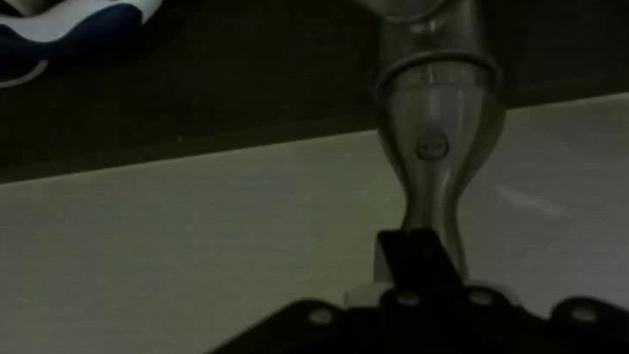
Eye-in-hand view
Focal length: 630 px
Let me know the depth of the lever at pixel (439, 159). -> About 22.1 cm.
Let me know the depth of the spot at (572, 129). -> About 34.0 cm.
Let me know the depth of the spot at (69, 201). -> About 42.2 cm.
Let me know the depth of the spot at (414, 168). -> About 22.4 cm.
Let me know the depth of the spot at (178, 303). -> About 37.2 cm.
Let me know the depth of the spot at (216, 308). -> About 36.4 cm.
